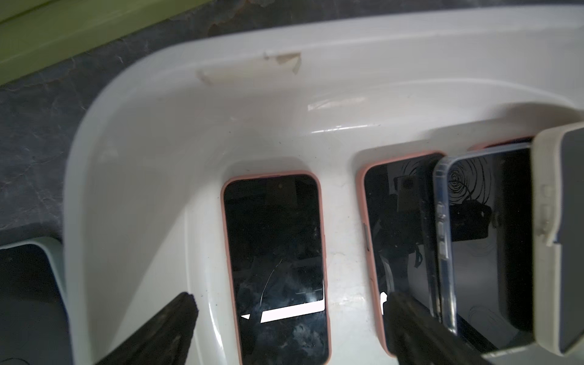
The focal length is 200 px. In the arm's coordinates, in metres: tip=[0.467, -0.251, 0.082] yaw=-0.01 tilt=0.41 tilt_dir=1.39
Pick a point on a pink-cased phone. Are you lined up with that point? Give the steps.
Pink-cased phone: at (274, 262)
Where the gripper would land: (284, 250)
Error right in the picture ≈ -0.007 m
Error up in the picture ≈ -0.009 m
Picture right, in the arm's axes = (cos(yaw), sin(yaw)) = (cos(-0.01), sin(-0.01)) = (1.000, -0.010)
Picture up, in the arm's axes = (-sin(yaw), cos(yaw)) = (0.010, 1.000)
Move = error right · picture right + error up · picture up = -0.007 · (1.000, -0.010) + (-0.009) · (0.010, 1.000) = (-0.007, -0.009) m
Target = tip + move = (0.467, -0.251) + (-0.007, -0.009) = (0.460, -0.260) m
Distance to move = √((-0.007)² + (-0.009)²) = 0.011 m
Lined up (within 0.02 m)? 0.011 < 0.02, so yes
